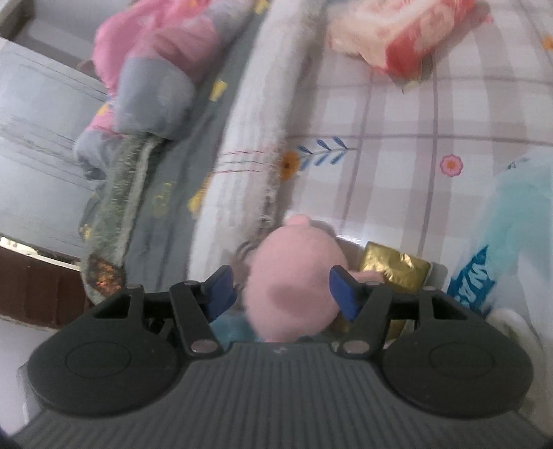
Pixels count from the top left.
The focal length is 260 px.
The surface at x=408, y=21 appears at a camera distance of 18.5 centimeters.
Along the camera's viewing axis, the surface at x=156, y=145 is 47.9 centimeters out.
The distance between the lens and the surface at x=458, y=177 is 17.7 centimeters.
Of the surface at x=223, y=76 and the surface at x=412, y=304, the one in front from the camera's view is the surface at x=412, y=304.
